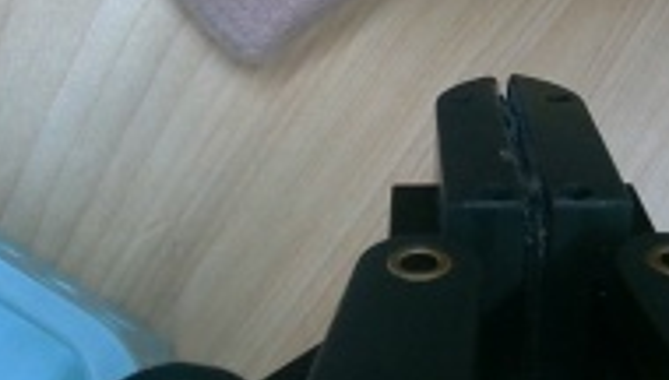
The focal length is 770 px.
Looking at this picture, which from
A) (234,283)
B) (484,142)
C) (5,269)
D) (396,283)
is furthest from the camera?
(234,283)

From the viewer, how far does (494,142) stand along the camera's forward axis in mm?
99

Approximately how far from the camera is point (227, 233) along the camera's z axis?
211 mm

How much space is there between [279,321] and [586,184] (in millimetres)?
134

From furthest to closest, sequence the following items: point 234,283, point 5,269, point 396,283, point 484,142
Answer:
point 234,283 → point 5,269 → point 484,142 → point 396,283

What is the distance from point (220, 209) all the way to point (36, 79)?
59 millimetres

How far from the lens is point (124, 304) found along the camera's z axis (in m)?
0.208

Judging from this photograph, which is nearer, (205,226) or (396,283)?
(396,283)

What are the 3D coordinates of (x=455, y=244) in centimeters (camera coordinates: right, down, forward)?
(1.3, 0.6, 8.1)

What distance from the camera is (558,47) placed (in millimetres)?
219

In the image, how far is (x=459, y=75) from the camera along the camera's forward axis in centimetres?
21.8

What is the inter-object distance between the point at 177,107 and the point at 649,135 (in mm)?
135

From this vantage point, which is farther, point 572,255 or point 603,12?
point 603,12

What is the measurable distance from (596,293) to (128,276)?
0.493 feet

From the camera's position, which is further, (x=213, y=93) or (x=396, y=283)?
(x=213, y=93)

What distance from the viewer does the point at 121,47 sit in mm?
217

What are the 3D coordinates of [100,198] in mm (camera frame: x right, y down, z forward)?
(-60, 2, 211)

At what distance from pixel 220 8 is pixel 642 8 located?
0.125 m

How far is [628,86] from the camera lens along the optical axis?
0.716 feet

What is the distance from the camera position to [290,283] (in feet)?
0.687

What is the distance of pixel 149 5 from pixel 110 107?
0.100 ft

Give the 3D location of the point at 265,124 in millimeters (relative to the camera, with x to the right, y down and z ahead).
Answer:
(-18, -18, 215)

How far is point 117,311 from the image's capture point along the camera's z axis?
0.208 metres
